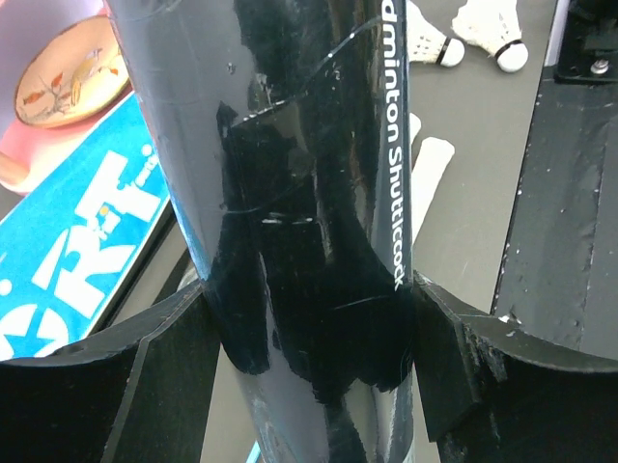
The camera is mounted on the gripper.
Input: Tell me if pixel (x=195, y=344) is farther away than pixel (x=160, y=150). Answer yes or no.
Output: Yes.
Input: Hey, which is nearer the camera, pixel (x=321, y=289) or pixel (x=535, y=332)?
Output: Pixel (x=321, y=289).
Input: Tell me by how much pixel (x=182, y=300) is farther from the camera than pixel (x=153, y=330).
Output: 2.3 cm.
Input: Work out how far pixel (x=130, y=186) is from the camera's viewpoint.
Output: 43.5 cm.
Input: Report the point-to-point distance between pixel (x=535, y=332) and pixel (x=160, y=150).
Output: 30.3 cm.
